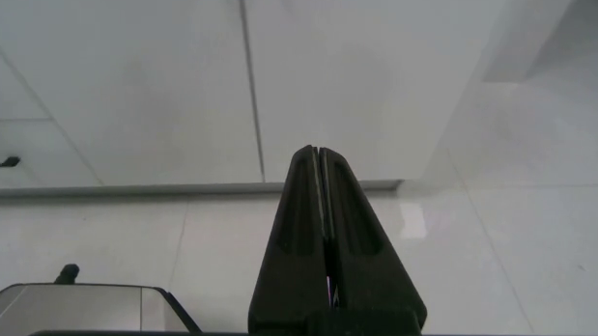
[request] Is pixel x=493, y=203 less than 200 cm out from the lens? True or false?
[reply] True
[request] Which object has the greater depth, pixel x=562, y=226 or pixel x=574, y=162?
[reply] Pixel x=574, y=162
[request] Depth reading at pixel x=547, y=152? A rough figure will do.
[reply] 98 cm
[request] Which one is less deep in the scene, pixel x=262, y=45 or pixel x=266, y=178?
[reply] Pixel x=262, y=45
[request] Report the point-to-point distance between pixel x=574, y=162 and pixel x=334, y=136. A rough figure will do.
[reply] 83 cm
[request] How far does pixel x=262, y=45 sit from pixel x=547, y=152? A rough figure will do.
[reply] 98 cm
[request] please estimate depth for pixel x=334, y=136
A rough figure will do.
[reply] 63 cm
[request] Checking: how far is pixel x=266, y=178 from pixel x=562, y=226? A rough figure will do.
[reply] 78 cm
